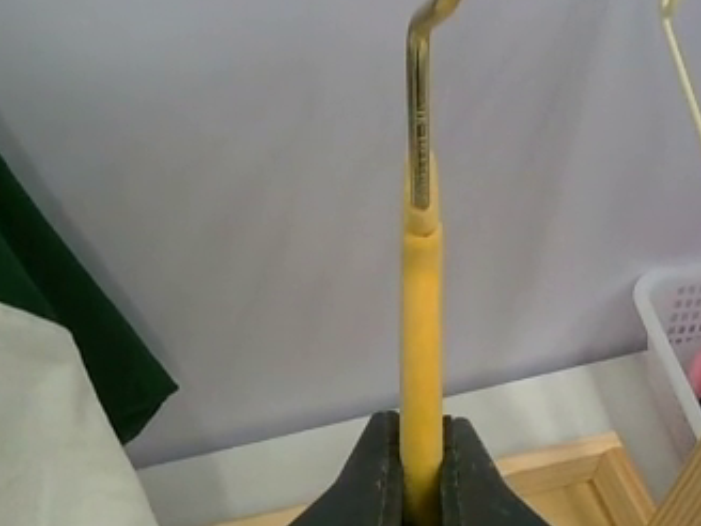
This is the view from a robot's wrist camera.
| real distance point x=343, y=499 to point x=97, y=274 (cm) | 45.2 |
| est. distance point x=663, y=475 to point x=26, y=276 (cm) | 51.6 |
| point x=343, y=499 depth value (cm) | 10.1 |
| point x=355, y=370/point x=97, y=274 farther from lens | point x=355, y=370 |
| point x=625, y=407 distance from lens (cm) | 71.5 |
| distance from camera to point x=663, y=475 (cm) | 66.5 |
